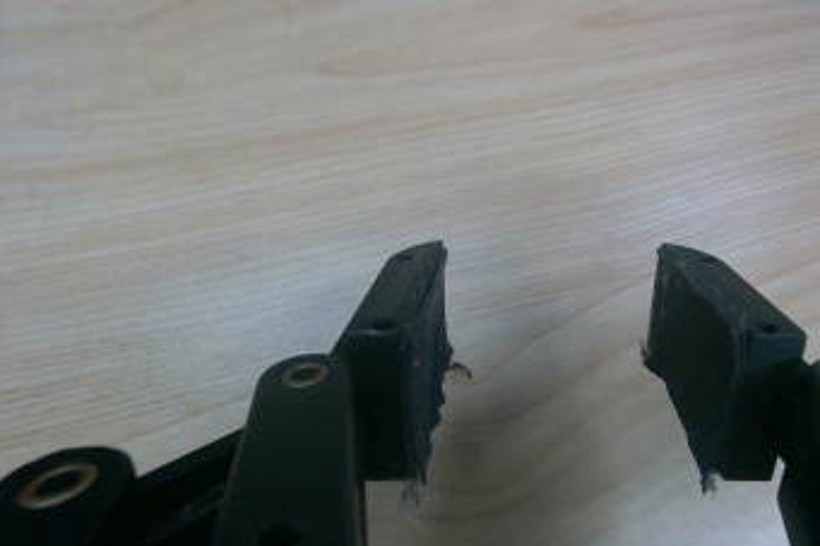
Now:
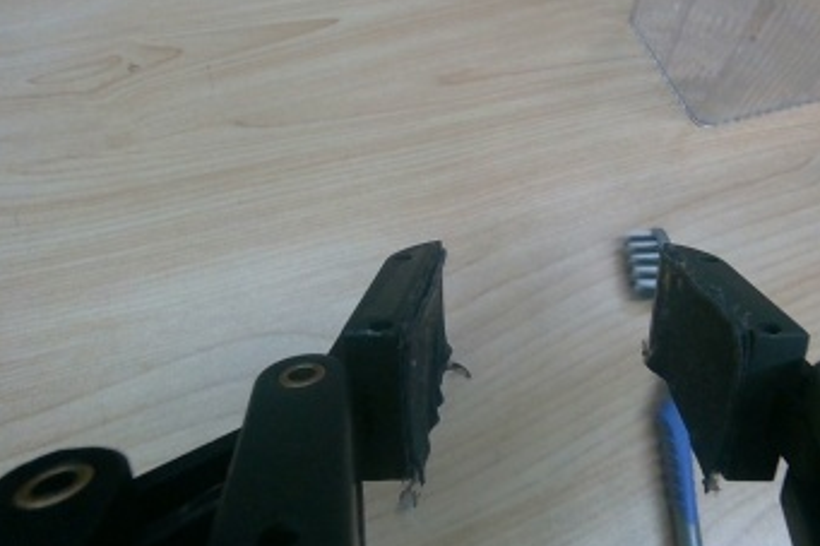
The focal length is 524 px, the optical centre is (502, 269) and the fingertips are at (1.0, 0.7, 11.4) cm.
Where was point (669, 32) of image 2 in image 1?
out of view
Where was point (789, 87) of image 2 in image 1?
out of view
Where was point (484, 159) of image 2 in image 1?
[654, 130]
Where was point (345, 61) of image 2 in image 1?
out of view
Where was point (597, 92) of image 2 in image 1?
[802, 44]
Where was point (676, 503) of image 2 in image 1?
out of view
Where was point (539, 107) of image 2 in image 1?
[726, 61]
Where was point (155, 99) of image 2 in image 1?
[215, 35]
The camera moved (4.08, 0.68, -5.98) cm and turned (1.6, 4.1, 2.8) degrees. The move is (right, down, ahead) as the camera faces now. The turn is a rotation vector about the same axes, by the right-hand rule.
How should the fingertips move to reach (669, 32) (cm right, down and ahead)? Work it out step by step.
Match in image 1: out of view, so can't triangulate
Depth ≈ 24.0 cm
Right of the camera ≈ 7.7 cm
Down from the camera ≈ -11.0 cm
Offset = (right, down, depth) - fingertips = (7.7, -11.0, 24.0) - (1.0, 0.7, 11.4) = (6.7, -11.7, 12.6) cm
Between the fingers? no
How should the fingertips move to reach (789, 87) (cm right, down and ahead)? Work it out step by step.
Match in image 1: out of view, so can't triangulate
Depth ≈ 23.6 cm
Right of the camera ≈ 13.1 cm
Down from the camera ≈ -8.3 cm
Offset = (right, down, depth) - fingertips = (13.1, -8.3, 23.6) - (1.0, 0.7, 11.4) = (12.1, -9.0, 12.2) cm
Between the fingers? no
